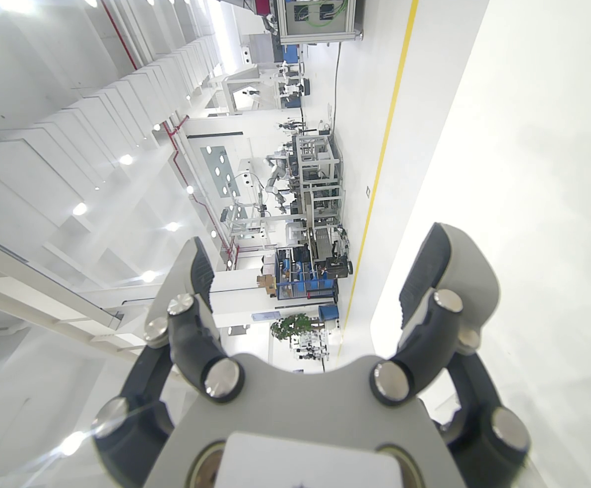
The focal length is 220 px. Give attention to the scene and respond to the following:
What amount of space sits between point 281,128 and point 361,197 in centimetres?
660.1

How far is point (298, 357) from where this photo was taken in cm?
846.5

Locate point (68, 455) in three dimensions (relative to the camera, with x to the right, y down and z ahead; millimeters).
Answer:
(-4339, 4023, 4903)

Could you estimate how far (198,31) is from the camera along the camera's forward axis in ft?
23.960

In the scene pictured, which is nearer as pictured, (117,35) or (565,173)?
(565,173)

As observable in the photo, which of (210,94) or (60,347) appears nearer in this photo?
(60,347)

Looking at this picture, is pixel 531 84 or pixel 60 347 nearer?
pixel 531 84

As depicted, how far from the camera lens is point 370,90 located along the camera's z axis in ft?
7.223

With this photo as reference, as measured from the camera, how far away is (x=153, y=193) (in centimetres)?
684.4

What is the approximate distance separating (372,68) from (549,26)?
8.548 feet

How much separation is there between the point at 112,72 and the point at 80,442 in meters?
8.699

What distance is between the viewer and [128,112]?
5.440 meters

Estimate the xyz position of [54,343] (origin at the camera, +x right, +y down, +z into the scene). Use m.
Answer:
(-4.622, 1.872, 4.786)

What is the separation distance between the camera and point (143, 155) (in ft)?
21.899

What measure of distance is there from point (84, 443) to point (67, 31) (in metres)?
8.878

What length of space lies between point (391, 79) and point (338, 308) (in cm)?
567.3

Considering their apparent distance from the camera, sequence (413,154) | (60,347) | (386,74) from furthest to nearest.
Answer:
(60,347), (386,74), (413,154)

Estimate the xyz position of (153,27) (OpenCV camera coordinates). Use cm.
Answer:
(-434.7, -669.8, 644.9)

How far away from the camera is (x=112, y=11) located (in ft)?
18.313

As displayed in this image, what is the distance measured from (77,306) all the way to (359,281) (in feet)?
17.492

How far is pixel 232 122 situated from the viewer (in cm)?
812.9

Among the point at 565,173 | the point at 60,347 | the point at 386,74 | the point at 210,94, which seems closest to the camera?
the point at 565,173

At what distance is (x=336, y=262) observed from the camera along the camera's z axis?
4400 mm
